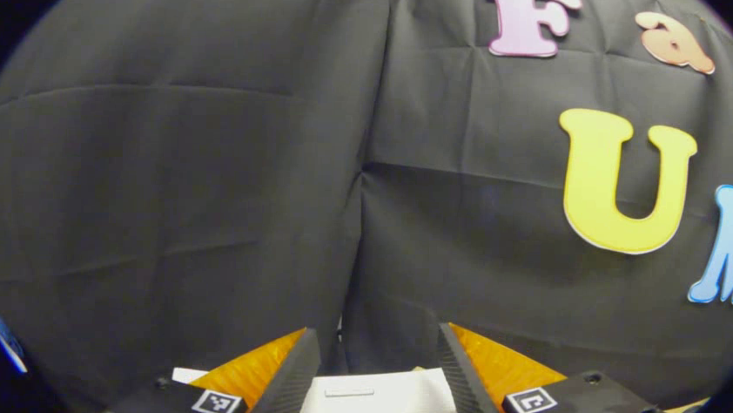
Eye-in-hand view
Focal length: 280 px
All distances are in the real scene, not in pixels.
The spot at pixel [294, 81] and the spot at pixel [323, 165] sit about 27.1 centimetres from each other.
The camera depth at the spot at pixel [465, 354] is 10.6 centimetres.
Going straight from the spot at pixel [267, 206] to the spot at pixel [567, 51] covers 93.5 centimetres.
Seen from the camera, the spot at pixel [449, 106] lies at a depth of 71.0 centimetres.
